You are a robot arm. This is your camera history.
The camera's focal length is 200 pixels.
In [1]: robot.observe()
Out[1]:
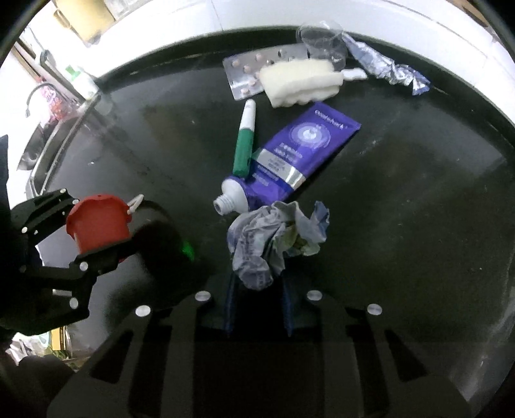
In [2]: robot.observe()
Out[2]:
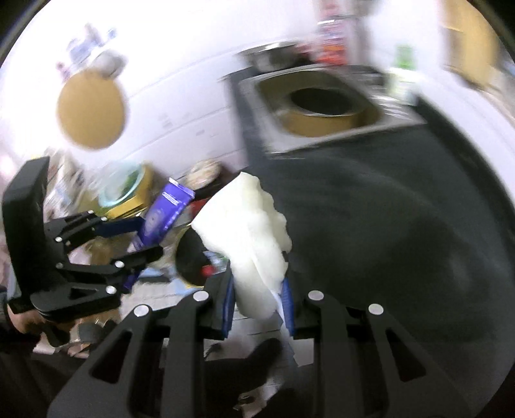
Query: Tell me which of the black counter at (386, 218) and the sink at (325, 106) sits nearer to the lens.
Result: The black counter
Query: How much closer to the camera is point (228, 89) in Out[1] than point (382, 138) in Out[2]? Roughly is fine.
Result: 12cm
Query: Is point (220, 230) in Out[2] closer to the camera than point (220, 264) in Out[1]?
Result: Yes
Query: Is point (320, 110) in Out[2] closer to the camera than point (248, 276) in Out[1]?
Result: No
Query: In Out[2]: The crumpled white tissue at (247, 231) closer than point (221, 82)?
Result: Yes
